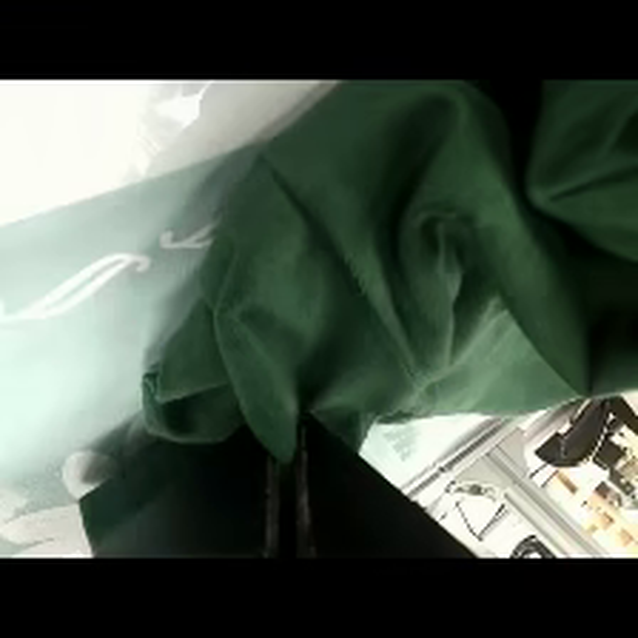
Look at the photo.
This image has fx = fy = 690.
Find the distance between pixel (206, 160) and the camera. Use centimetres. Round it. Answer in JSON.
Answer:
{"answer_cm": 14}
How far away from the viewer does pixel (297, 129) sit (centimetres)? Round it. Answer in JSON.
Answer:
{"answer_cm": 15}
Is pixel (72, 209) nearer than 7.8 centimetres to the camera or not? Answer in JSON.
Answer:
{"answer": false}
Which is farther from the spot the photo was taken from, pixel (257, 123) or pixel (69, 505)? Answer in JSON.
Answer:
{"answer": "pixel (69, 505)"}
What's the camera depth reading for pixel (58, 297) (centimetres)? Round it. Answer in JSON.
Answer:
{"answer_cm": 14}
